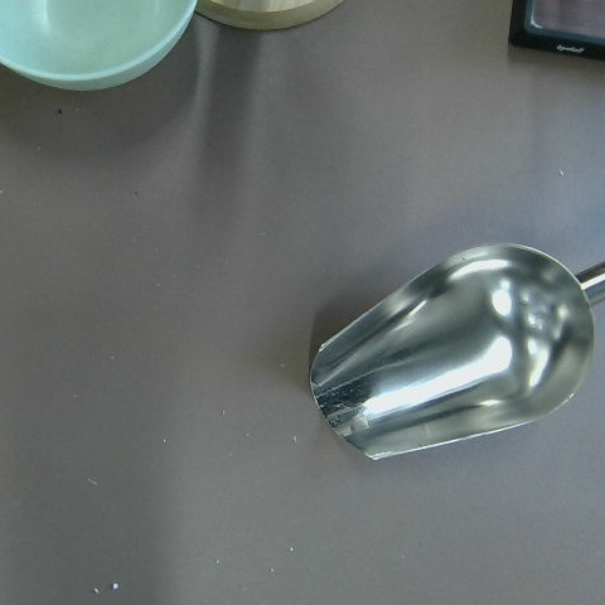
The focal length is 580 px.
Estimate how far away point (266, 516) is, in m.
0.335
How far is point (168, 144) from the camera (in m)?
0.342
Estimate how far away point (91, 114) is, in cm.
34.1
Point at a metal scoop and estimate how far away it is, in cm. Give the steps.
Position in the image: (461, 353)
Opposite edges: (310, 383), (592, 313)
Apparent size = sqrt((592 - 310)**2 + (383 - 313)**2) = 291 px
True size ~ 15.1 cm
Depth = focal length * true size / apparent size = 580 * 15.1 / 291 = 30.1 cm
